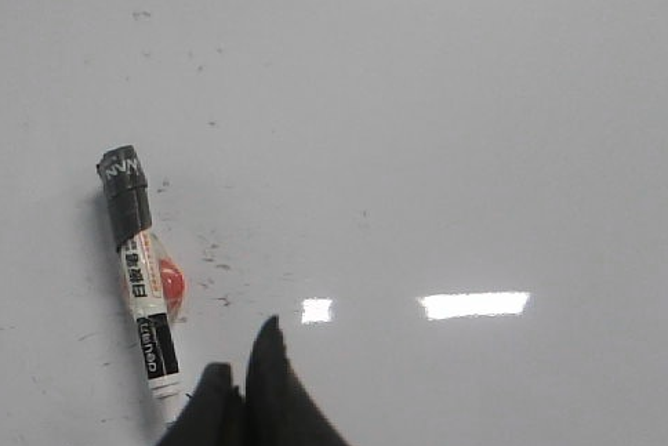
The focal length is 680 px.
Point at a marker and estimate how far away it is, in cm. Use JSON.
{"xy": [122, 176], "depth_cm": 31.5}
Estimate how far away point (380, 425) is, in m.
0.324
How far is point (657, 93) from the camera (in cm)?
35.0
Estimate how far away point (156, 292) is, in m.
0.311
